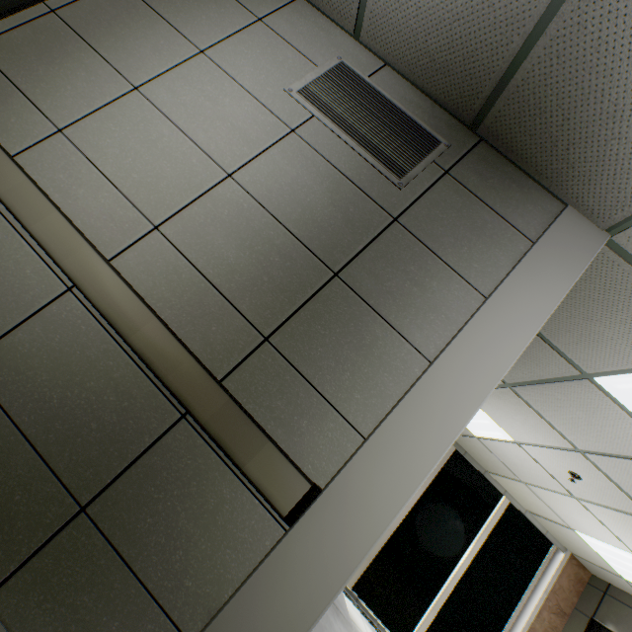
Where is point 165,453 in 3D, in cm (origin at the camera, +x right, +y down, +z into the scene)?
(-63, 58, 133)

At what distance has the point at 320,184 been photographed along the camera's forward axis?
1.79 meters

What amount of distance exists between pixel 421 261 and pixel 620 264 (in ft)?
4.17

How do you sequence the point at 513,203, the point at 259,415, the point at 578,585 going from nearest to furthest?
the point at 259,415 → the point at 513,203 → the point at 578,585

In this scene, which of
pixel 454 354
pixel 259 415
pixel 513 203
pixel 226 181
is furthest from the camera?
pixel 513 203

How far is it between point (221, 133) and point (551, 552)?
864cm

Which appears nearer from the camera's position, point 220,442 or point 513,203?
point 220,442

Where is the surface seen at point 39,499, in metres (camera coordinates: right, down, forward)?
(-1.09, 0.72, 1.24)

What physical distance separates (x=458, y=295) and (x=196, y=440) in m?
1.45

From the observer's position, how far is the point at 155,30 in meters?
2.00

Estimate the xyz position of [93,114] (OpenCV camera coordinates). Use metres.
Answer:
(-1.25, -1.14, 1.78)

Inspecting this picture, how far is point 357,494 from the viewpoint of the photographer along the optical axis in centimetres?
132

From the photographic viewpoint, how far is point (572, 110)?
1.57m

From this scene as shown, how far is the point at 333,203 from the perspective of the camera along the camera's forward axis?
1.76 meters

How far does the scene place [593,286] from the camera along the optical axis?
6.90 feet

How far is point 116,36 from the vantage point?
196 centimetres

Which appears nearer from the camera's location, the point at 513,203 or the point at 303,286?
the point at 303,286

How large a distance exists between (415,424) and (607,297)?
1729 mm

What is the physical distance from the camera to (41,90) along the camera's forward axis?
1790mm

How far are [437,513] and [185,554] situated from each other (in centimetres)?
632

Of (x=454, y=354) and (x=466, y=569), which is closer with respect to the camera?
(x=454, y=354)

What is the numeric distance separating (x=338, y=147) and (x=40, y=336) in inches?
70.9

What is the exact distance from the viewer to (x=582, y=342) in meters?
2.48
